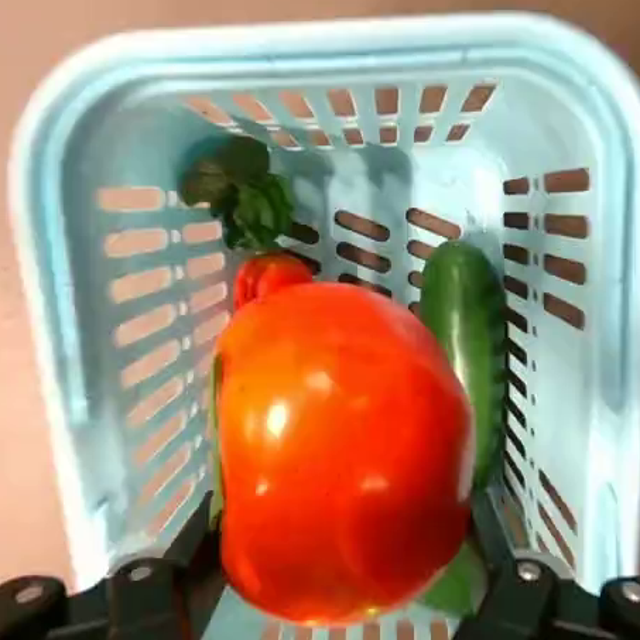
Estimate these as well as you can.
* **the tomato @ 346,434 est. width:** 0.062 m.
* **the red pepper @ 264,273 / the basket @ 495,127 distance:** 0.134 m.
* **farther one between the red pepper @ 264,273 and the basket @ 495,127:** The red pepper.
